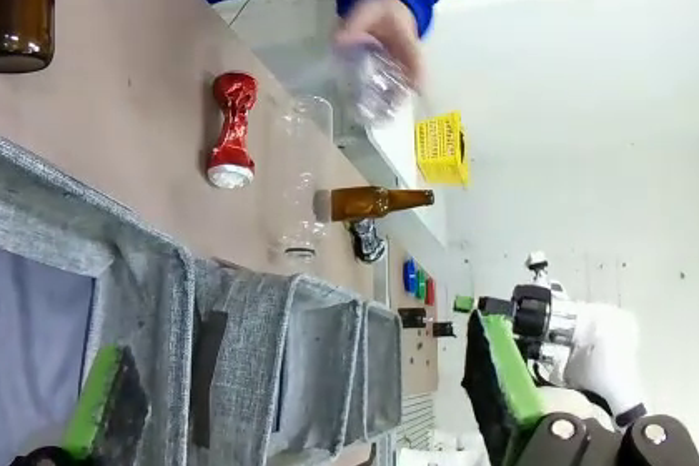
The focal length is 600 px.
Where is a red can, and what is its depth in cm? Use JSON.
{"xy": [233, 127], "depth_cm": 65.6}
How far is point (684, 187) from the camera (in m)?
3.20
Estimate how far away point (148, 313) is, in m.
0.47
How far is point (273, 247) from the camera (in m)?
0.81
